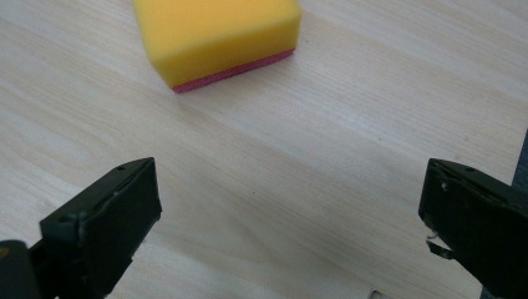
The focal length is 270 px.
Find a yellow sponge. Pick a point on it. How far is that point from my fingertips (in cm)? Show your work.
Where the fingertips would meet: pixel (284, 165), depth: about 11.2 cm
Yellow sponge: pixel (218, 37), depth: about 11.3 cm
Forward = object depth - fingertip depth = 11.3 - 11.2 = 0.1 cm
Right of the fingertips: about -2.8 cm
Down from the fingertips: about -5.3 cm
Straight-line distance = sqrt(forward^2 + right^2 + down^2) = sqrt(0.1^2 + (-2.8)^2 + (-5.3)^2) = 6.0 cm
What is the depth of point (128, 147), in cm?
13.5
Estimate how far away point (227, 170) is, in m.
0.133
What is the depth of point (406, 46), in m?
0.148
